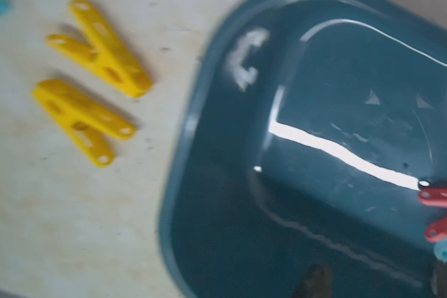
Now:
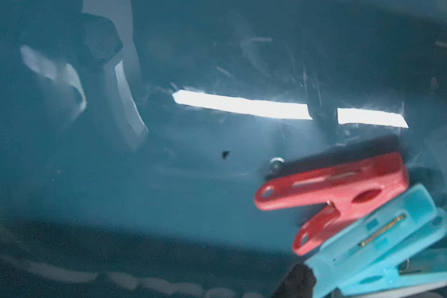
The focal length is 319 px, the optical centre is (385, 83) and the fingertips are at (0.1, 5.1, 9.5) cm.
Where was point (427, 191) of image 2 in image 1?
out of view
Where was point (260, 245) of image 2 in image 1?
[397, 232]
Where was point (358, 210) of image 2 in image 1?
out of view
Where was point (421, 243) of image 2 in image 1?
out of view
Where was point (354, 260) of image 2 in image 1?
out of view
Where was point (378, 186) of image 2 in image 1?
out of view
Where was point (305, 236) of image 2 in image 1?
[433, 231]
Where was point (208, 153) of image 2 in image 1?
[396, 162]
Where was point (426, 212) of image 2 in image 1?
out of view
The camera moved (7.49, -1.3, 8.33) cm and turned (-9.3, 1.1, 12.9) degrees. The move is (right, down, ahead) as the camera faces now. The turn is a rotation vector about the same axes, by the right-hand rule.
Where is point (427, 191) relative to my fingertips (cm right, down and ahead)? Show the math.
Match in image 1: out of view, so can't triangulate
Estimated depth ≈ 12.3 cm
Right of the camera ≈ 1.6 cm
Down from the camera ≈ 3.9 cm
Offset = (right, down, depth) - fingertips = (1.6, 3.9, 12.3) - (0.1, 5.1, 9.5) = (1.5, -1.2, 2.8) cm
Between the fingers? no
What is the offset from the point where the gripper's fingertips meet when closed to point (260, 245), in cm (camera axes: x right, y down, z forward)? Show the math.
Match in image 1: (397, 232)
Lens distortion: small
Without the rotation = (397, 232) rotated by (9.3, -1.1, -12.9) degrees = (416, 168)
Parallax in x = 416 - 260 = 156 px
Pixels from centre = 416 - 385 = 31 px
Depth = (focal length * move right - pixels from centre * move ahead) / parallax = (319 * 7.49 - 31 * 8.33) / 156 = (2389.31 - 258.23) / 156 = 2131.08 / 156 = 13.7 cm
Right of the camera ≈ -5.4 cm
Down from the camera ≈ 6.5 cm
Offset = (right, down, depth) - fingertips = (-5.4, 6.5, 13.7) - (0.1, 5.1, 9.5) = (-5.5, 1.4, 4.2) cm
Between the fingers? no
